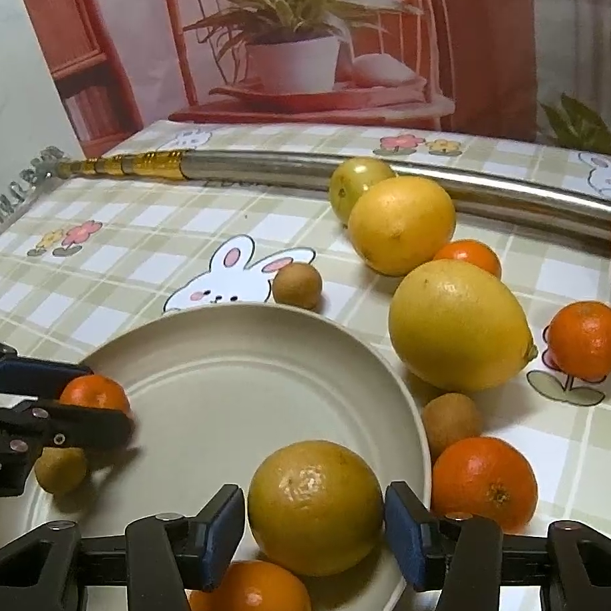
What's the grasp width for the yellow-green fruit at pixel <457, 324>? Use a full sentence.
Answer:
For the yellow-green fruit at pixel <457, 324>, the width is 5.2 cm.
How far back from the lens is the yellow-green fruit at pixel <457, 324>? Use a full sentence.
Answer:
The yellow-green fruit at pixel <457, 324> is at a depth of 18.5 cm.
